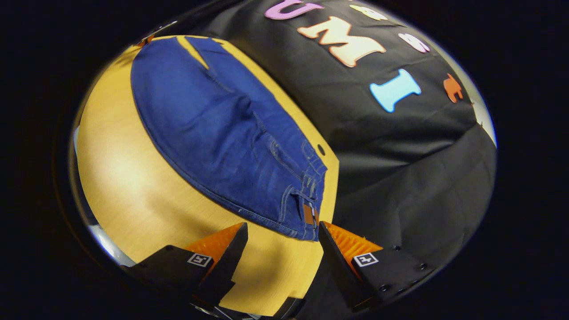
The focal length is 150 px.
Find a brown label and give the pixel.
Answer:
[309,214]

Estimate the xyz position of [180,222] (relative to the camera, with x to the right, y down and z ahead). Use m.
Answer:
(-0.112, 0.071, 0.108)

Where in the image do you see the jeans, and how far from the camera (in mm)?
[213,129], 193 mm

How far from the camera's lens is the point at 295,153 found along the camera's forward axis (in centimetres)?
34.6

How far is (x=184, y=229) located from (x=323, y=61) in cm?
70.7

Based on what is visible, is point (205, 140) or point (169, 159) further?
point (205, 140)

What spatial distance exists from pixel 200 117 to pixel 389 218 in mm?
841

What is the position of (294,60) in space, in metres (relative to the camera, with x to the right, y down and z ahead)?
(0.041, -0.510, 0.464)

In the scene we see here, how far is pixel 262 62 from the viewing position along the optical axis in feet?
1.661

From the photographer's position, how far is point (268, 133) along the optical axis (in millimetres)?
299

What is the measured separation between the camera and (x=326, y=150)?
0.609 m

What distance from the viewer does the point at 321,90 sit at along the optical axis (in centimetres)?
53.4

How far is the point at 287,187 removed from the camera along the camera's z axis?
0.835 ft

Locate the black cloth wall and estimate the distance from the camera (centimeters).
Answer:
[400, 169], 62.9 centimeters

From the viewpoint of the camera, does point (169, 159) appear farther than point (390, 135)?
No

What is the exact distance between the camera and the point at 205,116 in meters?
0.192

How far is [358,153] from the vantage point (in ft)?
2.330

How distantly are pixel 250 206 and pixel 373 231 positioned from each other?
27.36 inches

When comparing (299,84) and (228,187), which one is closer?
(228,187)

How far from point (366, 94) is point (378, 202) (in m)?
0.624
